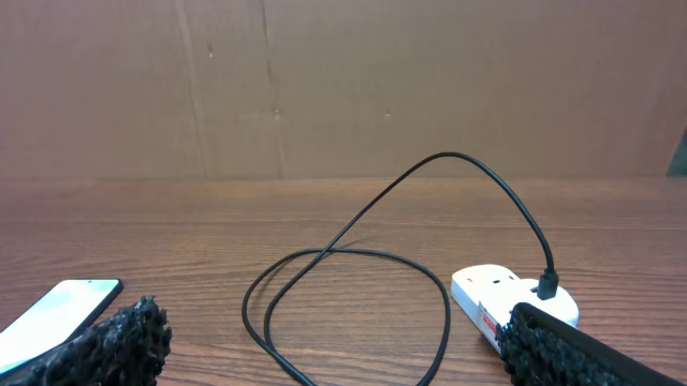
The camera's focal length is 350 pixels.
Is the fingertip distance to the phone at (68,309) shorter than 6.4 in? no
